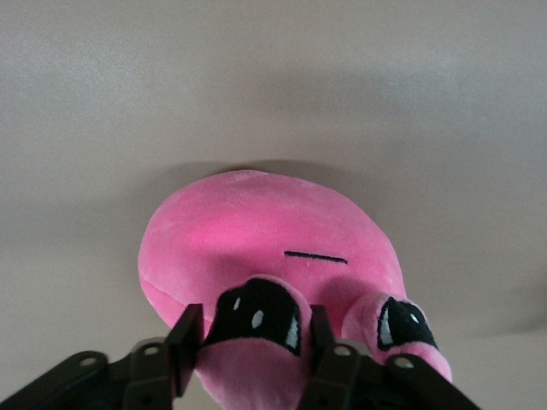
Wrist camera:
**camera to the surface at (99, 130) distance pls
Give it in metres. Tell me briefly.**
0.257m, roughly.

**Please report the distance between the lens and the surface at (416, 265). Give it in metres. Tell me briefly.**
Roughly 0.336m.

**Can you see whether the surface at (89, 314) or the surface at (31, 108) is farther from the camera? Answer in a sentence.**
That's the surface at (89, 314).

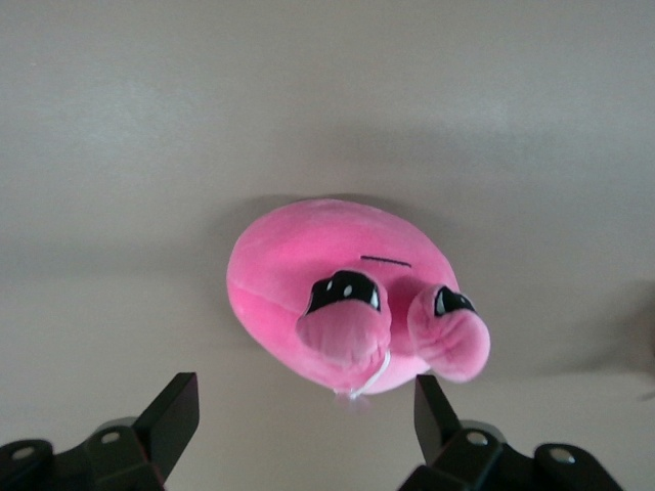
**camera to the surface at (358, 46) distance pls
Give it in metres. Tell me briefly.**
0.338m, roughly.

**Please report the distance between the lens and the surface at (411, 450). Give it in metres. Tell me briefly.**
Roughly 0.467m.

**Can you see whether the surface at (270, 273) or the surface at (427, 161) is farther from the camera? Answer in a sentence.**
That's the surface at (427, 161).

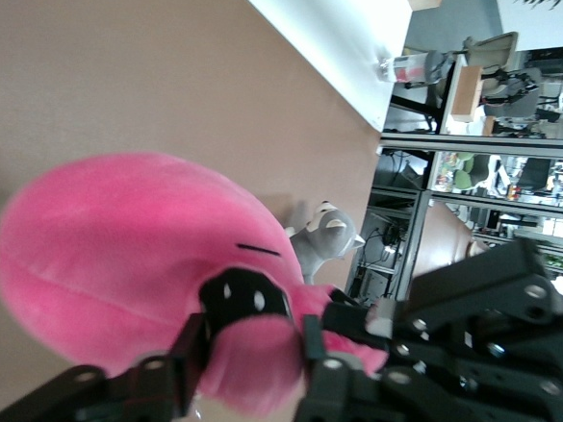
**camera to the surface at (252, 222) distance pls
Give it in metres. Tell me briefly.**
0.189m, roughly.

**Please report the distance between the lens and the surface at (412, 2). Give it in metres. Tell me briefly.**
Roughly 1.218m.

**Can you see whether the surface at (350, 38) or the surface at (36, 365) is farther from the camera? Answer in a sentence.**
That's the surface at (350, 38).

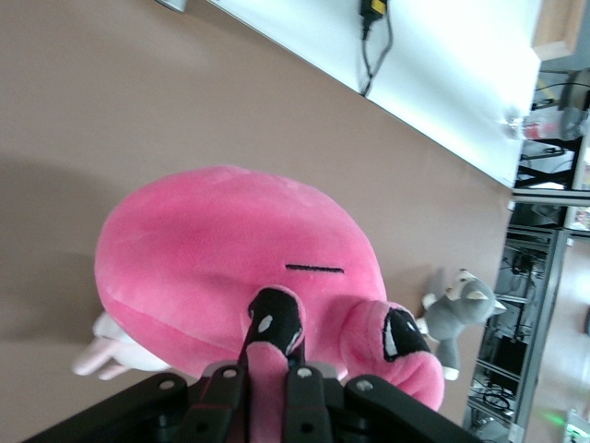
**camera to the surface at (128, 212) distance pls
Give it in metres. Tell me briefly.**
0.196m, roughly.

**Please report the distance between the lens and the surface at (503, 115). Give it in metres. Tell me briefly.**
Roughly 1.097m.

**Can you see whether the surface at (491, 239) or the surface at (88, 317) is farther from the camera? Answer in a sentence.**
That's the surface at (491, 239).

